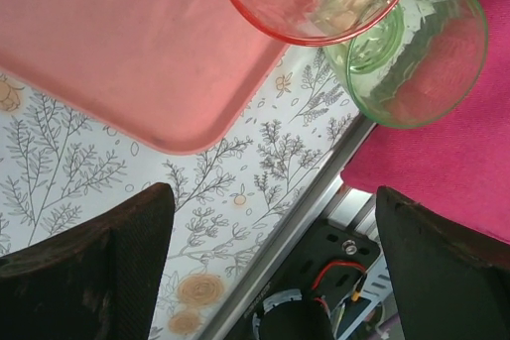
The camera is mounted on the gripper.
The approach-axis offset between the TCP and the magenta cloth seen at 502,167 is 0.076 m.
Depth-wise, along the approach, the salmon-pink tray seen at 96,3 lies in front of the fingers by 0.118 m.
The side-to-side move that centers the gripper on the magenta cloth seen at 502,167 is 0.154 m right.
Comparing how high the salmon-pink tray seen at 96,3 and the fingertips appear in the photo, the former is higher.
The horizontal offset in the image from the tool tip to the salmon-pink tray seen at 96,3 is 0.101 m left.
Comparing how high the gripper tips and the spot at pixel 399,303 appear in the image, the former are higher.
